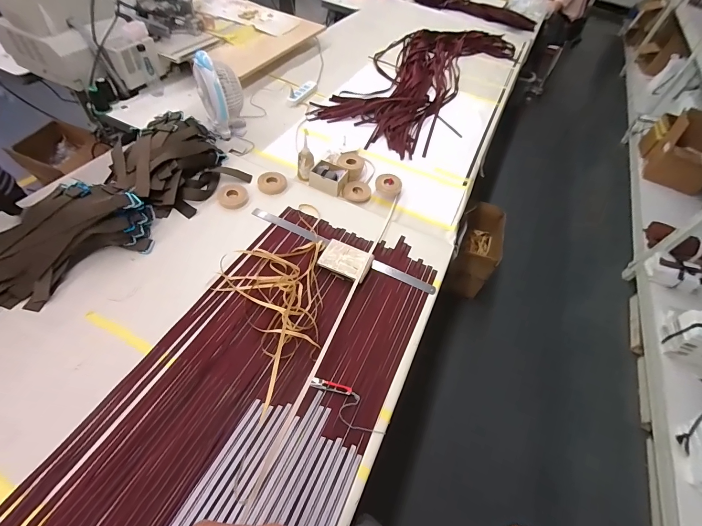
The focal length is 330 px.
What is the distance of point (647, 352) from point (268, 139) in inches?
85.50

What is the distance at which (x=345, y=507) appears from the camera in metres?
0.636

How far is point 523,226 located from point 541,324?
2.336 ft

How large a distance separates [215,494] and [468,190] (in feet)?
4.018

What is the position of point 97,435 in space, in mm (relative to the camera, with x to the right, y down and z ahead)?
(-514, 349, 669)

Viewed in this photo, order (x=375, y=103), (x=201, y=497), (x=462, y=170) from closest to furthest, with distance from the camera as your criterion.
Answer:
(x=201, y=497) → (x=462, y=170) → (x=375, y=103)

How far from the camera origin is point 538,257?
7.082 ft

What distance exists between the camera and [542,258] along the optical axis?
2.150 metres

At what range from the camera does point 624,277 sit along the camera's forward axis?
7.244 feet

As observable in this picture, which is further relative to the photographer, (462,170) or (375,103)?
(375,103)

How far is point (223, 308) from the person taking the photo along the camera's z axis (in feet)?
2.881

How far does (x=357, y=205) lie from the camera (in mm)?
1212

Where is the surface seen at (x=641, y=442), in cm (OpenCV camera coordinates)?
(140.0, 86.4, 158.8)

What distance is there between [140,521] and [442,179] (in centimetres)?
134.3

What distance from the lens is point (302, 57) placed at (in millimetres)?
1823

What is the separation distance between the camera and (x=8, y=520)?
0.572 meters

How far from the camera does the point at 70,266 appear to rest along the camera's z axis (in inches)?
34.18

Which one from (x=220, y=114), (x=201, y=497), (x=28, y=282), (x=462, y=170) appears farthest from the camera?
(x=462, y=170)

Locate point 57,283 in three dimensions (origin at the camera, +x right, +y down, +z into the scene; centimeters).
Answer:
(-75.5, 5.2, 84.7)

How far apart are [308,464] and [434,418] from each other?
1001 millimetres

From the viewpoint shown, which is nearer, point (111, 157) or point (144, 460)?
point (144, 460)

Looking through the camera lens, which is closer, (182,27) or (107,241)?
(107,241)

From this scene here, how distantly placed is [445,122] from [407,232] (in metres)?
0.835
